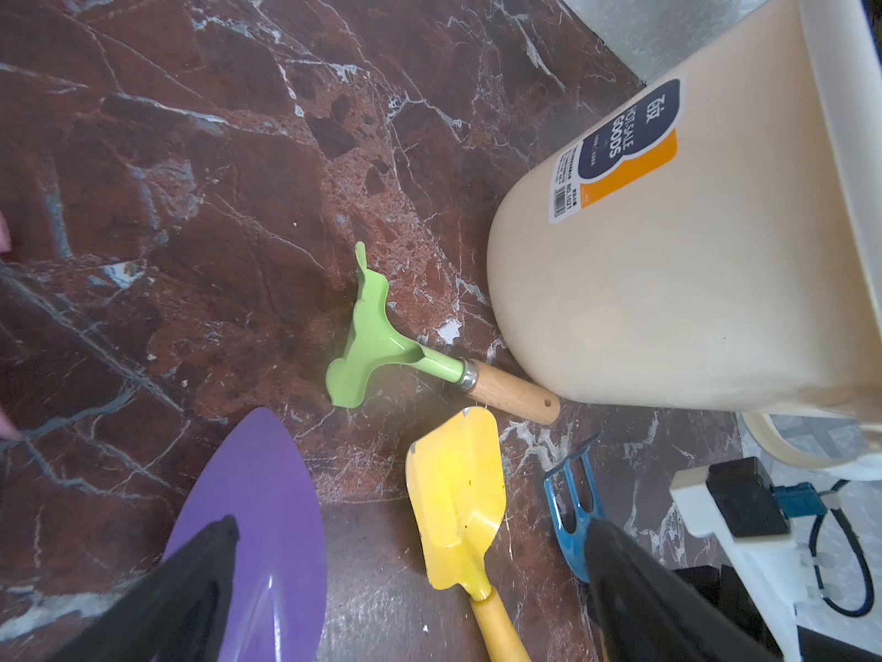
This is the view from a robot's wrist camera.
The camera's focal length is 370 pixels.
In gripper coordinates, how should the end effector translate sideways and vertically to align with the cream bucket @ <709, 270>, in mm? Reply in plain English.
To line the gripper up with the cream bucket @ <709, 270> in its own frame, it should move 121 mm right and 41 mm up.
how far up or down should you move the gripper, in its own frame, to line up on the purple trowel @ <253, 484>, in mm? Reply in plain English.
For the arm to point straight at the purple trowel @ <253, 484>, its up/down shift in the gripper's own frame is 32 mm down.
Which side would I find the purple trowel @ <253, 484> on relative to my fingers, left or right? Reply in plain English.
Horizontally, the purple trowel @ <253, 484> is offset from the gripper to the left.
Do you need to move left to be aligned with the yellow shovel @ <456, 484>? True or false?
false
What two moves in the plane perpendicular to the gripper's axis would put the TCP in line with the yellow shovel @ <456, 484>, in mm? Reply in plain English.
To line the gripper up with the yellow shovel @ <456, 484> in its own frame, it should move 28 mm right and 86 mm down.
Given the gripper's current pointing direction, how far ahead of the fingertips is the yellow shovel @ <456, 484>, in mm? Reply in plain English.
Counting only the direction the gripper points, the yellow shovel @ <456, 484> is ahead of the jaw tips by 93 mm.
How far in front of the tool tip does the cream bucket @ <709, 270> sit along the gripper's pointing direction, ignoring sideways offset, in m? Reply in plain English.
The approach-axis offset between the TCP and the cream bucket @ <709, 270> is 0.080 m.
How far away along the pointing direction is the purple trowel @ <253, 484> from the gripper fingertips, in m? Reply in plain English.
In the gripper's forward direction, the gap from the tips to the purple trowel @ <253, 484> measures 0.045 m.
